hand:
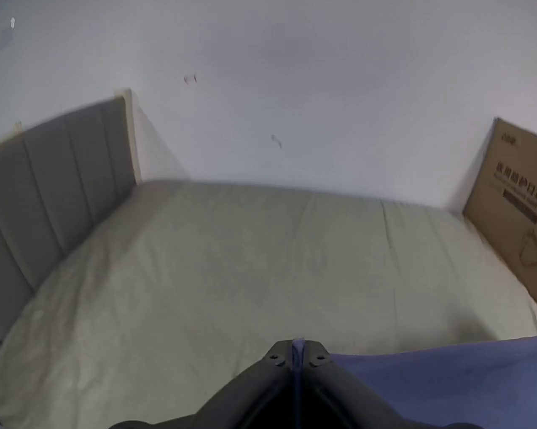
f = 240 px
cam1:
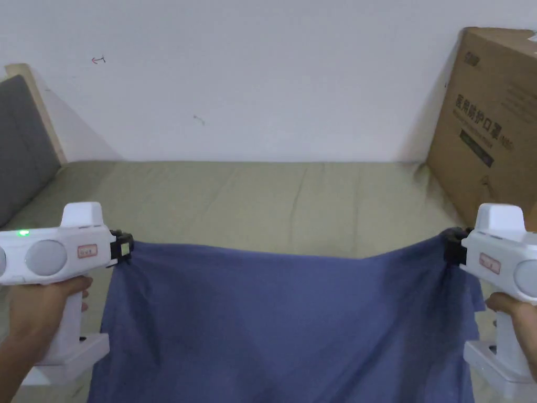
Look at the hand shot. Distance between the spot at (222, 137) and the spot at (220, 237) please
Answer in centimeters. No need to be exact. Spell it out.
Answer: forty-four centimetres
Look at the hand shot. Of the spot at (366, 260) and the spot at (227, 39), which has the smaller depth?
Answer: the spot at (366, 260)
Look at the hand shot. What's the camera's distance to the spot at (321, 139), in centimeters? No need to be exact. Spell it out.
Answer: eighty-five centimetres
